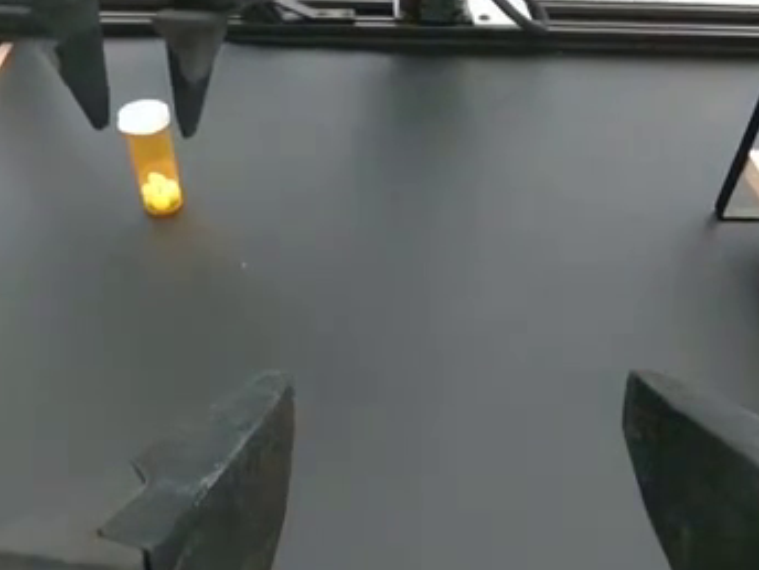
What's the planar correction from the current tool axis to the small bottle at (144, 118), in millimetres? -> 144 millimeters to the left, 0 millimeters up.
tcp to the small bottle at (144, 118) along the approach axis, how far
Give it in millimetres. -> About 293 millimeters.
